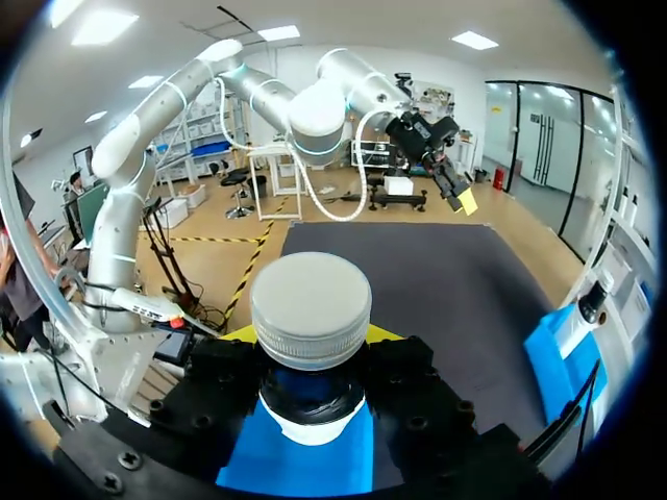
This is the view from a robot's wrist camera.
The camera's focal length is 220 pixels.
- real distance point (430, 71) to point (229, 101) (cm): 377.8
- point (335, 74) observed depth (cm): 30.5
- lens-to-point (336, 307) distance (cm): 7.1
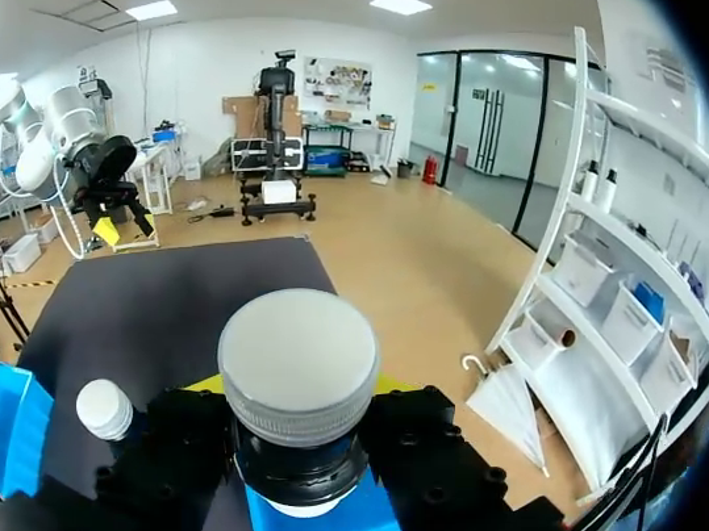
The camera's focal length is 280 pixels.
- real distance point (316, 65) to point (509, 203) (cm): 335.3
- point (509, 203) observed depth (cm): 309.5
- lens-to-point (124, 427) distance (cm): 10.9
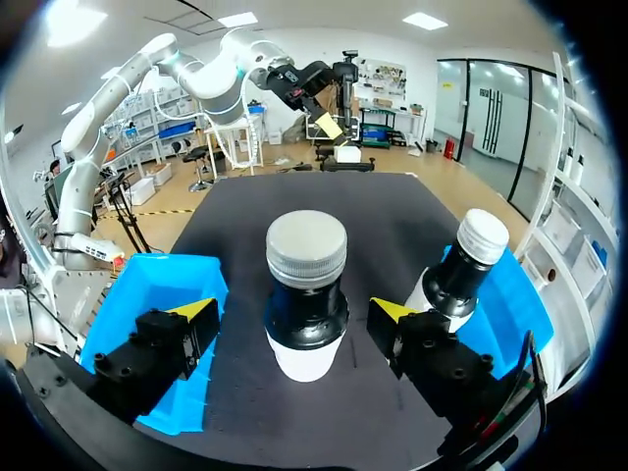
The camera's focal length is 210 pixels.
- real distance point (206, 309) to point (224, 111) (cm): 46.1
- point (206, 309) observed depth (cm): 9.3
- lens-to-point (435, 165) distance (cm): 292.0
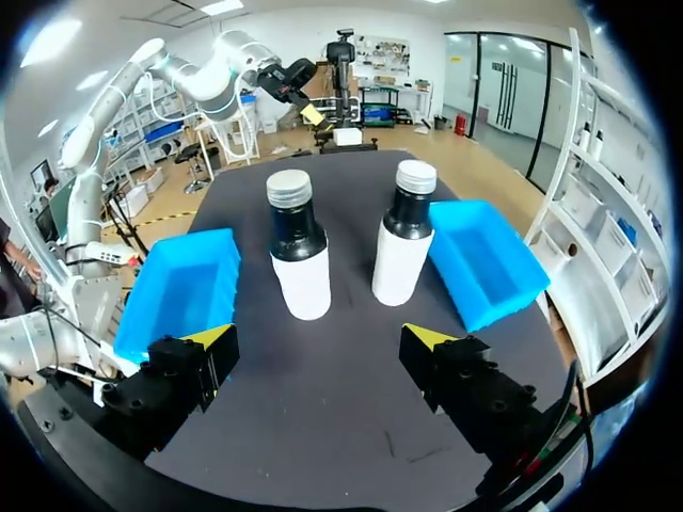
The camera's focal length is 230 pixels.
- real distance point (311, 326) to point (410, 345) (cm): 21.9
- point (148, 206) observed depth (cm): 207.5
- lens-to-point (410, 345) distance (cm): 9.6
